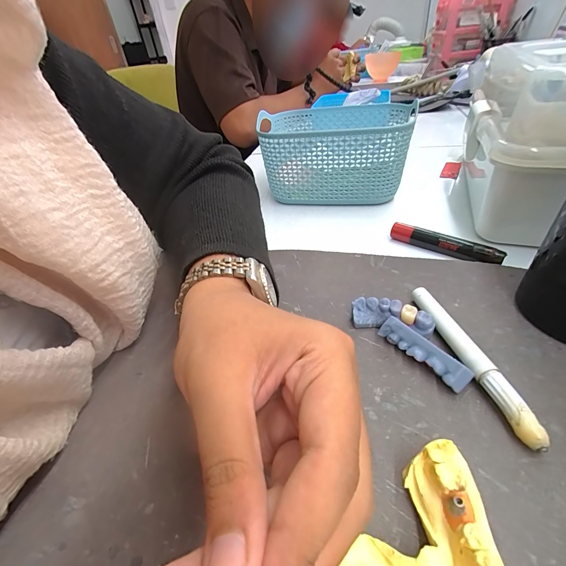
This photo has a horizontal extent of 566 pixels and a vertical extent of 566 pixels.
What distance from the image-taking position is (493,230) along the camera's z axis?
28.1 centimetres

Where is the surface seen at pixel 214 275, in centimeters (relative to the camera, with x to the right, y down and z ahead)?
(-3.7, -0.4, 16.0)

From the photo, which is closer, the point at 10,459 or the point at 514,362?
the point at 10,459

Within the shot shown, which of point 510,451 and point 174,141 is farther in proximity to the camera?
point 174,141

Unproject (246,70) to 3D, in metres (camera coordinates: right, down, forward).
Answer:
(-0.075, -0.442, 0.617)

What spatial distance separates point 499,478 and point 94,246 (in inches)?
8.47

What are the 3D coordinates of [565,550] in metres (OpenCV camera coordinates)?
(0.104, 0.098, 0.109)

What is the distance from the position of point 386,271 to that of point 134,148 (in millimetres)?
216

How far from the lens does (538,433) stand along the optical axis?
0.427 feet

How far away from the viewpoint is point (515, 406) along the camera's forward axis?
13.9 centimetres

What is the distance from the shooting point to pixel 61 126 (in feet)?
0.464

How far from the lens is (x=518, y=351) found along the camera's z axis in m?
0.176

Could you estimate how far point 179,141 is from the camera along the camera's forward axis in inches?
9.70

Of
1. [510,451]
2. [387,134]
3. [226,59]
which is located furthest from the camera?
[226,59]

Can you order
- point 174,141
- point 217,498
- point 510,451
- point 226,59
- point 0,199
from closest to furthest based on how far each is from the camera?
point 217,498 → point 0,199 → point 510,451 → point 174,141 → point 226,59

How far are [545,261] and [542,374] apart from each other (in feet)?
0.309

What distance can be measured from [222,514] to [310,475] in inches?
0.95

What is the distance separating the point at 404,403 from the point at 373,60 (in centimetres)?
125.4

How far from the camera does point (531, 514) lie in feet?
0.386

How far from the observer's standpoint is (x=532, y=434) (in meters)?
0.131

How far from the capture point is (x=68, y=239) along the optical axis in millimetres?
137

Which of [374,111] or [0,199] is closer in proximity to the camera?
[0,199]

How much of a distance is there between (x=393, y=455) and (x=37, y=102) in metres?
0.231
